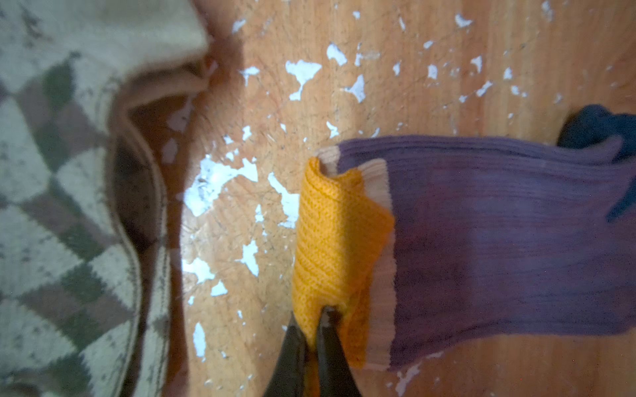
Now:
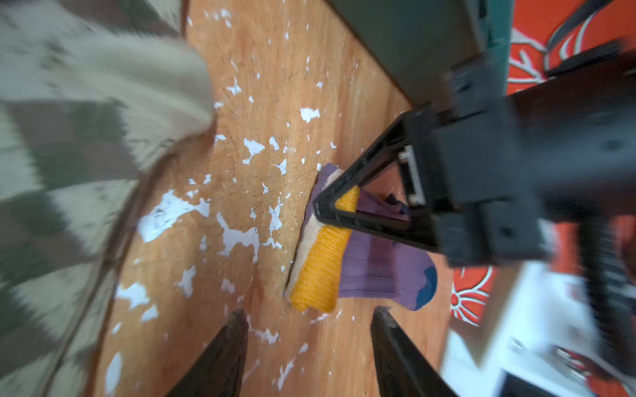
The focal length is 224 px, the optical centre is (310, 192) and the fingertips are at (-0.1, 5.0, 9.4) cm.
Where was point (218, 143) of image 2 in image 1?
[250, 81]
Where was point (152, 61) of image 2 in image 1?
out of view
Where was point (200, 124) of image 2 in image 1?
[179, 49]
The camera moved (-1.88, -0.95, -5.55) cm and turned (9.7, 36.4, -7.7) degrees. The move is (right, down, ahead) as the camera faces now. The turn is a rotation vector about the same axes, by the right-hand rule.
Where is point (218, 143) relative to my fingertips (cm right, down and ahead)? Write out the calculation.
Same point in image 1: (250, 81)
Lens distortion: small
With the camera's turn undone = (250, 81) rotated by (-9.7, -36.4, 7.7) degrees = (73, 65)
Parallax in x = 73 - 218 = -145 px
Pixels from centre = 73 - 310 = -237 px
Depth = (focal length · move right - pixels from centre · move ahead) / parallax = (224 · (-1.88) - (-237) · (-5.55)) / (-145) = (-421.12 - 1315.35) / (-145) = -1736.47 / (-145) = 12.0 cm
Right of the camera = (x - centre x) · depth / focal length = (218 - 310) · 12.0 / 224 = -4.9 cm
Down from the camera = (y - centre y) · depth / focal length = (143 - 192) · 12.0 / 224 = -2.6 cm
From the fingertips = (right, down, depth) - fingertips = (-4.9, -2.6, 12.0) - (-0.1, 5.0, 9.4) = (-4.8, -7.6, 2.6) cm
Would closing now pinch that exact spot? no
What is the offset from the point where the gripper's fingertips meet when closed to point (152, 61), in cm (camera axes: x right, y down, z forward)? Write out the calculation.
Same point in image 1: out of view, so can't triangulate
Estimated depth ≈ 8.0 cm
Right of the camera ≈ -5.6 cm
Down from the camera ≈ -4.4 cm
From the fingertips = (right, down, depth) - fingertips = (-5.6, -4.4, 8.0) - (-0.1, 5.0, 9.4) = (-5.5, -9.4, -1.4) cm
Would closing now pinch that exact spot? no
